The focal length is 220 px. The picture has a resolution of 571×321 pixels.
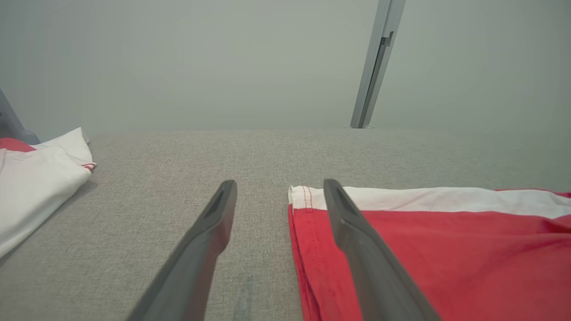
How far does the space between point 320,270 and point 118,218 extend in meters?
0.178

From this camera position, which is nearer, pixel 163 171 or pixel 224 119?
pixel 163 171

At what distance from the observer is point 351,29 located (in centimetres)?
53.2

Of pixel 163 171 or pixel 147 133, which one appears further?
pixel 147 133

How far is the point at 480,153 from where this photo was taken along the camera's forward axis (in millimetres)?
327

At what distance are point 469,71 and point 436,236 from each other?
0.702 meters

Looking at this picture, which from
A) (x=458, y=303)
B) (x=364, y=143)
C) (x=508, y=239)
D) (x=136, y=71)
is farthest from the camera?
(x=136, y=71)

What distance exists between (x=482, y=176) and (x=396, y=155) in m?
0.106

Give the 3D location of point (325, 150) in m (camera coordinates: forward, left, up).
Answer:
(0.300, -0.054, 0.028)

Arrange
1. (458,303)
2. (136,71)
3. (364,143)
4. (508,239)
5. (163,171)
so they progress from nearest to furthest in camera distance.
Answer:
(458,303)
(508,239)
(163,171)
(364,143)
(136,71)

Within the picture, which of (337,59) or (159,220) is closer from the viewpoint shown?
(159,220)

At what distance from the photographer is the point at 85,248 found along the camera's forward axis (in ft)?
0.534

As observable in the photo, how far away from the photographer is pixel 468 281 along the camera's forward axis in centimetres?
14.7

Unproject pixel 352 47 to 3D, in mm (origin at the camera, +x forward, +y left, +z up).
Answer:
(556, -171, 320)

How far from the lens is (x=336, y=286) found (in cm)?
14.3

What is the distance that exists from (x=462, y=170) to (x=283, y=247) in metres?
0.261

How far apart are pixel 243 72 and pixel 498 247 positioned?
58.2 cm

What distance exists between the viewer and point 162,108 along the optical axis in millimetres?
595

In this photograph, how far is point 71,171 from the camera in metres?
0.201

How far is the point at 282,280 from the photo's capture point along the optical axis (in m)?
0.150

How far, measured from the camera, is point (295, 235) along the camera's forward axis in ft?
0.575

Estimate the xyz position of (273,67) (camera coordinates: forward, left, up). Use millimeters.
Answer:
(566, 33, 270)

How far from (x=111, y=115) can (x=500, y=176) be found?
842 millimetres
